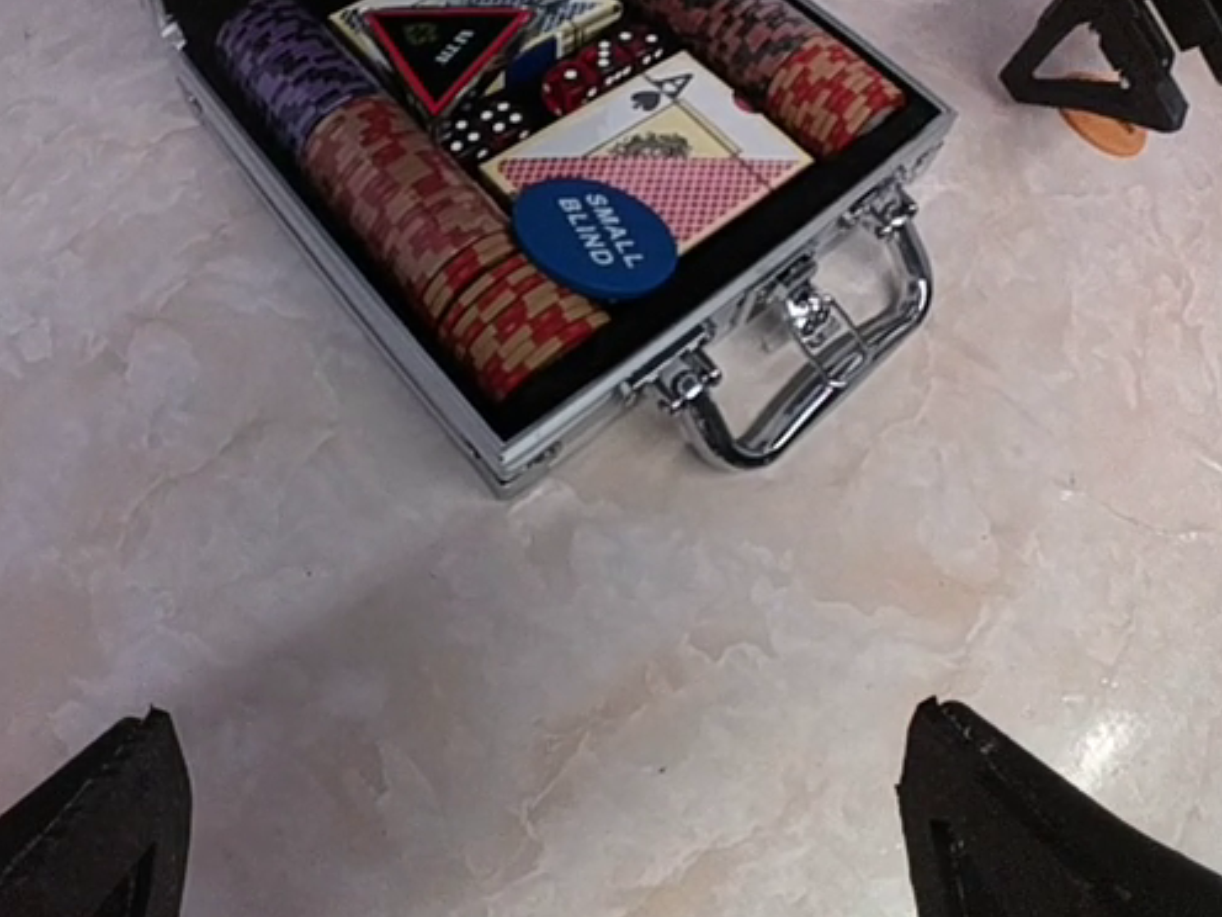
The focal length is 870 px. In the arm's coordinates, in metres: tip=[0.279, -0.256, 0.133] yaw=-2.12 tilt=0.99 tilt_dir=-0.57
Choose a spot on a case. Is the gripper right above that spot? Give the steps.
Case: pixel (368, 301)
Spot straight below the gripper: (528, 789)
Gap right in the image ~ -0.043 m
Gap up in the image ~ 0.128 m
Image right, in the arm's axes = (cos(yaw), sin(yaw)) = (cos(-2.12), sin(-2.12)) = (-0.522, -0.853)
Image up, in the arm's axes = (-sin(yaw), cos(yaw)) = (0.853, -0.522)
Move = gap right * image right + gap up * image up = -0.043 * (-0.522, -0.853) + 0.128 * (0.853, -0.522) = (0.132, -0.030) m
Target = tip + move = (0.279, -0.256) + (0.132, -0.030) = (0.411, -0.286) m
Distance to move = sqrt(0.132**2 + (-0.030)**2) = 0.135 m
Lined up (within 0.02 m)? 0.135 >= 0.02, so no
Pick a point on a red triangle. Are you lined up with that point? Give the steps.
Red triangle: pixel (447, 43)
Spot straight below the gripper: (528, 789)
Gap right in the image ~ -0.025 m
Gap up in the image ~ 0.227 m
Image right, in the arm's axes = (cos(yaw), sin(yaw)) = (cos(-2.12), sin(-2.12)) = (-0.522, -0.853)
Image up, in the arm's axes = (-sin(yaw), cos(yaw)) = (0.853, -0.522)
Move = gap right * image right + gap up * image up = -0.025 * (-0.522, -0.853) + 0.227 * (0.853, -0.522) = (0.207, -0.097) m
Target = tip + move = (0.279, -0.256) + (0.207, -0.097) = (0.486, -0.353) m
Distance to move = sqrt(0.207**2 + (-0.097)**2) = 0.229 m
Lined up (within 0.02 m)? 0.229 >= 0.02, so no
